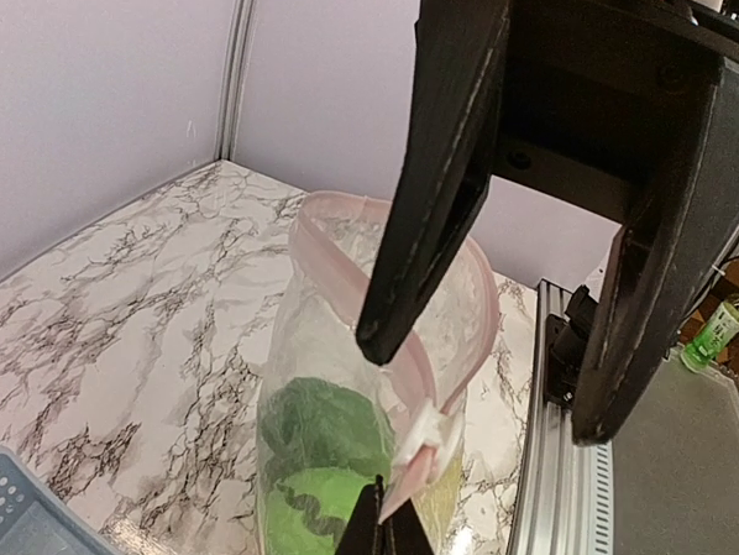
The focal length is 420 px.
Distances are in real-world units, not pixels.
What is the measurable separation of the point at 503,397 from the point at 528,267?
0.347m

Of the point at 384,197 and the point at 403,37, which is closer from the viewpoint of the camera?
the point at 403,37

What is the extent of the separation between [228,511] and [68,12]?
0.623 m

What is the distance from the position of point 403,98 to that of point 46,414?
0.701 m

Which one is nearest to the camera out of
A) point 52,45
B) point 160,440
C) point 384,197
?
point 160,440

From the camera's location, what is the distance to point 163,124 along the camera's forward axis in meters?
0.663

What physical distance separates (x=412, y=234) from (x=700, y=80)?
0.229ft

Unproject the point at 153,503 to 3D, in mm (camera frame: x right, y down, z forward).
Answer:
(-192, 198, 299)

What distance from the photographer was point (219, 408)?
39.8cm

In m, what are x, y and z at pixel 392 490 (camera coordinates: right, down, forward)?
(0.005, 0.044, 0.078)

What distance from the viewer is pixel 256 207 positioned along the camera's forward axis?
725 millimetres

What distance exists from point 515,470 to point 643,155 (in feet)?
1.389

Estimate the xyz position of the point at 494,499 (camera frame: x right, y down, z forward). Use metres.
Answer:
(0.131, 0.234, 0.383)

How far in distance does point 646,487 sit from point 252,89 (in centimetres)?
97.2

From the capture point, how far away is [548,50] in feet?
0.260

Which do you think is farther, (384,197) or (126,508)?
(384,197)

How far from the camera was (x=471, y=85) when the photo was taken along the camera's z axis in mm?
71

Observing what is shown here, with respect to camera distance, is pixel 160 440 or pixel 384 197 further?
pixel 384 197

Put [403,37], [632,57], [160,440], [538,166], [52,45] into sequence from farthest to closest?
[403,37], [52,45], [160,440], [538,166], [632,57]

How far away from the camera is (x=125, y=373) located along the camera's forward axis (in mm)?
394

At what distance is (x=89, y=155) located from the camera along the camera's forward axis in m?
0.534

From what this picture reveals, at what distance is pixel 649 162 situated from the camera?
9.1 centimetres

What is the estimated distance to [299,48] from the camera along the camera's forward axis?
2.309 feet
